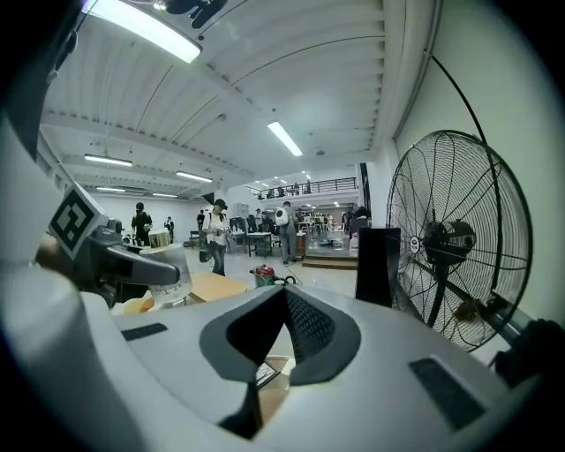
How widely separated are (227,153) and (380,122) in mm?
3400

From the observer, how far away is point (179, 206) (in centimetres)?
489.1

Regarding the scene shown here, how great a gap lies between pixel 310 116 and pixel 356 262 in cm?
322.6

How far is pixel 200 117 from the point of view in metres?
1.680

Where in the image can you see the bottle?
(182, 276)

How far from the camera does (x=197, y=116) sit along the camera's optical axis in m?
1.638

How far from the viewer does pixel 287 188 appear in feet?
18.445

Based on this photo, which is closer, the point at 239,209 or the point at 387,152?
the point at 387,152

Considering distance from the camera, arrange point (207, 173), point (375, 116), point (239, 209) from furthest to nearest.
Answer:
1. point (239, 209)
2. point (207, 173)
3. point (375, 116)

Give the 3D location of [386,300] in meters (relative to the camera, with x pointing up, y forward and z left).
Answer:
(-0.838, 1.041, -1.020)

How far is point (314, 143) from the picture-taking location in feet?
9.274

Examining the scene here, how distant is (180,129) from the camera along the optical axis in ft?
5.905

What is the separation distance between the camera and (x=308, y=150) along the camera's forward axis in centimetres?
315.9

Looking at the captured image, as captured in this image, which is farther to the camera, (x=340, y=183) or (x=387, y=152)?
(x=340, y=183)

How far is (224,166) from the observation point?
141.00 inches

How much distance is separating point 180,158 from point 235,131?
6.324 ft

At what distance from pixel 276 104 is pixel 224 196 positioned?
404.9 centimetres

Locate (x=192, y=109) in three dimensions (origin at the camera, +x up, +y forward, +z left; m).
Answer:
(1.695, 1.441, 1.443)
